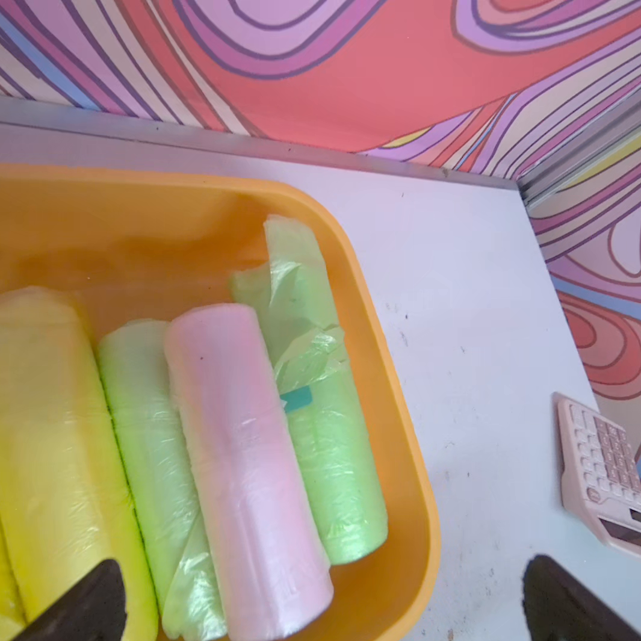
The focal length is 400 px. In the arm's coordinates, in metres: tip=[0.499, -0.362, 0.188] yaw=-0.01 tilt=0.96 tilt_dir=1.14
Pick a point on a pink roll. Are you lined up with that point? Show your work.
Pink roll: pixel (271, 563)
Going straight down, the gripper lands at: (198, 556)
Error right in the picture ≈ 0.023 m
Error up in the picture ≈ -0.001 m
Picture right, in the arm's axes = (cos(yaw), sin(yaw)) = (cos(-0.01), sin(-0.01)) = (1.000, -0.010)
Picture up, in the arm's axes = (-sin(yaw), cos(yaw)) = (0.010, 1.000)
Move = error right * picture right + error up * picture up = 0.023 * (1.000, -0.010) + (-0.001) * (0.010, 1.000) = (0.023, -0.001) m
Goal = tip + move = (0.499, -0.362) + (0.023, -0.001) = (0.522, -0.363) m
Distance to move = sqrt(0.023^2 + (-0.001)^2) = 0.023 m
Lined up (within 0.02 m)? 0.023 >= 0.02, so no
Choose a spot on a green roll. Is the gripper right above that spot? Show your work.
Green roll: pixel (287, 292)
Going straight down, the gripper lands at: (198, 556)
Error right in the picture ≈ 0.024 m
Error up in the picture ≈ 0.116 m
Picture right, in the arm's axes = (cos(yaw), sin(yaw)) = (cos(-0.01), sin(-0.01)) = (1.000, -0.010)
Picture up, in the arm's axes = (-sin(yaw), cos(yaw)) = (0.010, 1.000)
Move = error right * picture right + error up * picture up = 0.024 * (1.000, -0.010) + 0.116 * (0.010, 1.000) = (0.025, 0.116) m
Goal = tip + move = (0.499, -0.362) + (0.025, 0.116) = (0.524, -0.246) m
Distance to move = sqrt(0.025^2 + 0.116^2) = 0.119 m
Lined up (within 0.02 m)? 0.119 >= 0.02, so no
